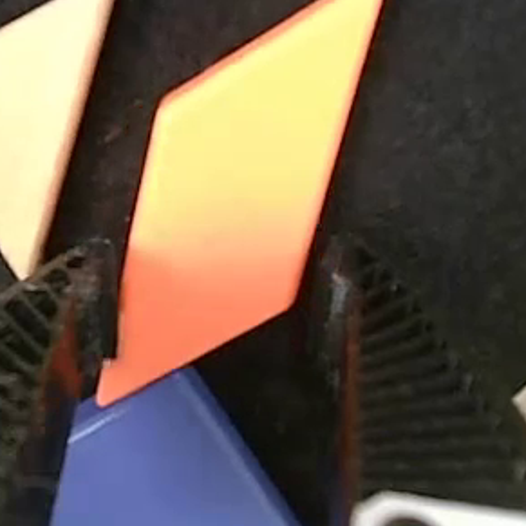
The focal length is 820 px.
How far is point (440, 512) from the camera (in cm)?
7.8
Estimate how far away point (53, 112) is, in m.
0.12
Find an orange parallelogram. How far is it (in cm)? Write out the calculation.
Position in the image: (244, 138)
Edge pixels: (147, 158), (320, 209)
Size in the image = sqrt((320 - 147)^2 + (209 - 158)^2) = 180 px
True size: about 2.7 cm
Distance from the camera = focal length * true size / size in the image = 820 * 2.7 / 180 = 12.3 cm
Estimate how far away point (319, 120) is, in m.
0.12
